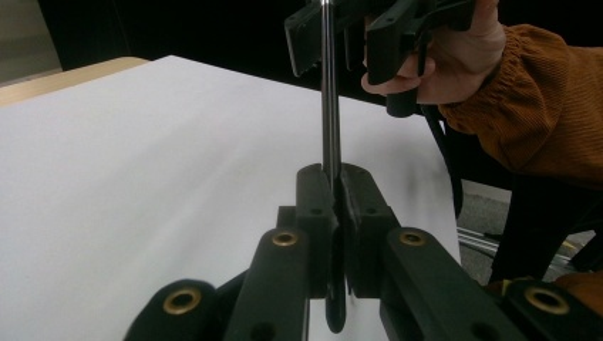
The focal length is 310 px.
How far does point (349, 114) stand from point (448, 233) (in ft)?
0.787

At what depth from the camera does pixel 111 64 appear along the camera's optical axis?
548 mm

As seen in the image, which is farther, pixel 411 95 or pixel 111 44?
pixel 111 44

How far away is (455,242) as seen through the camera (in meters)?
0.266

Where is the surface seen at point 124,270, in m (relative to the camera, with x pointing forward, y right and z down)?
(0.200, -0.116, 0.065)

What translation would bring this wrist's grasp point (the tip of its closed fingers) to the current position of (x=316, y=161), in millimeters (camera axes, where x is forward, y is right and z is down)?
(232, 6, -18)

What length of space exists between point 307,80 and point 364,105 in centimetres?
60.8

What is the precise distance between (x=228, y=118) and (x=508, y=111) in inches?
12.03

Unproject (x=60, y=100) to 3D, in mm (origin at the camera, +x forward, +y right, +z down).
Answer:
(375, -297, -86)

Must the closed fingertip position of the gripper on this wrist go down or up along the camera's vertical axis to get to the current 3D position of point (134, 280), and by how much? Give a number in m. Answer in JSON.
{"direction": "down", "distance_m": 0.063}

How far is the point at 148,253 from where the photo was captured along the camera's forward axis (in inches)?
8.39

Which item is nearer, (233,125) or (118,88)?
(233,125)

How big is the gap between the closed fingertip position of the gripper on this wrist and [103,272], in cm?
17.1

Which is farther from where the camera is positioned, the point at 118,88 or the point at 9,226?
the point at 118,88

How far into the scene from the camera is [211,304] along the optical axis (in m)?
0.054

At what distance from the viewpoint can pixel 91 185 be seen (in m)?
0.260

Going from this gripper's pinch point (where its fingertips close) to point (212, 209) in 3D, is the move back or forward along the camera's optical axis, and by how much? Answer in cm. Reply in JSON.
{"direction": "forward", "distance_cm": 14.4}

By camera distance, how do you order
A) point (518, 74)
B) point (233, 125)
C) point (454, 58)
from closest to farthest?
point (454, 58), point (518, 74), point (233, 125)

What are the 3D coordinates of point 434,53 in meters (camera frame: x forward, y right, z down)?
(0.245, 0.106, -0.094)

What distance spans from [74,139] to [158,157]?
0.090 meters

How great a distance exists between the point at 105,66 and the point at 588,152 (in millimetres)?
683

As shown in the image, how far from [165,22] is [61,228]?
116.2 cm

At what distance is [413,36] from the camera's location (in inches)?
5.10

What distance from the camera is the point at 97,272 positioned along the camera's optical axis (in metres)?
0.196

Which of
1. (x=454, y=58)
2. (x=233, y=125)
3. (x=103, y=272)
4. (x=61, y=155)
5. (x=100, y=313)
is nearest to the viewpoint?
(x=100, y=313)

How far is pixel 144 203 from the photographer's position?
0.825ft

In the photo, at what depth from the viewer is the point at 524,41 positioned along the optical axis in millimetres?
264
